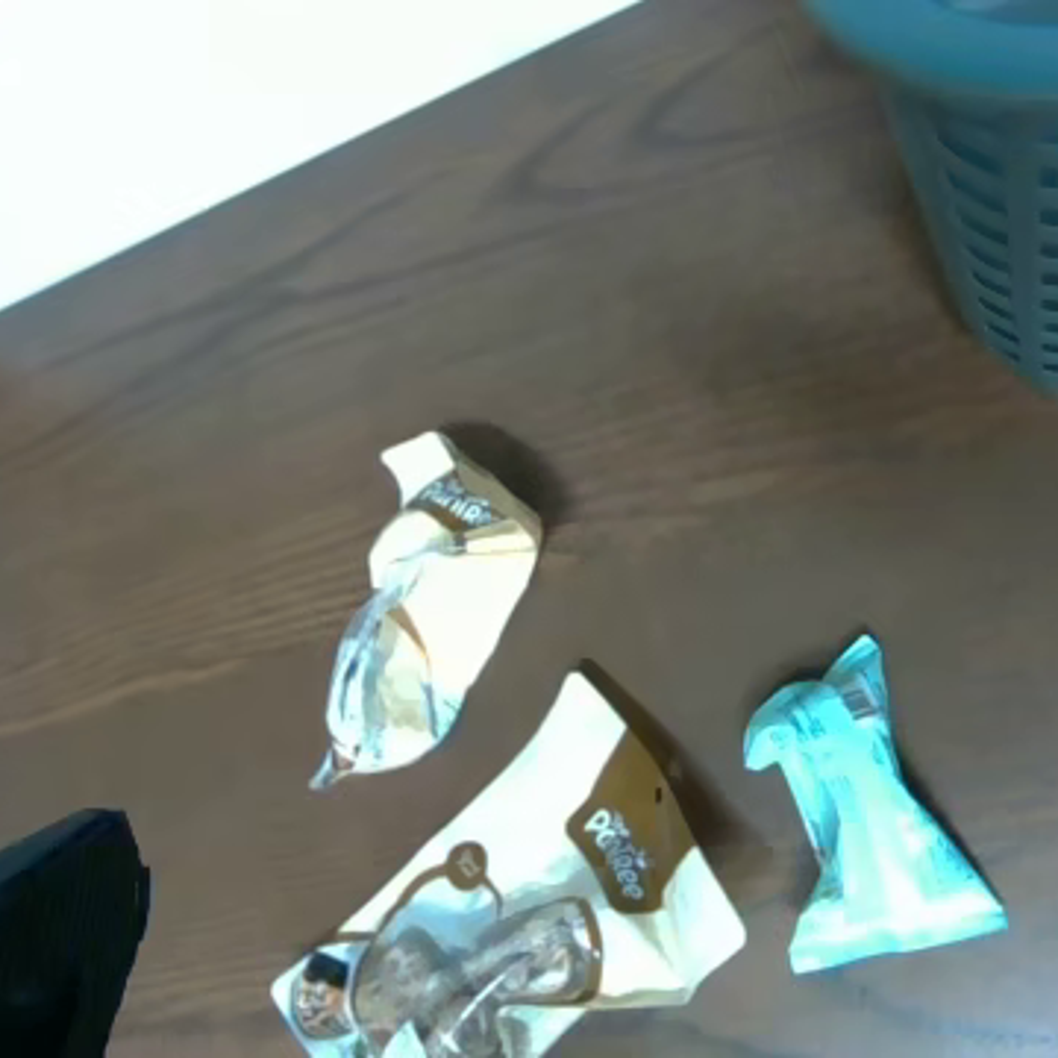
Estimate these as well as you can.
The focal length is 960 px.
If the robot turned its wrist camera as little as possible so that the teal packet located at (900, 897) just slipped out of view, would it turn right or left?
Left.
Of the teal packet located at (900, 897) or the cream packet located at (456, 545), which one would someone be wrong to call the one on the left in this photo?
The teal packet.
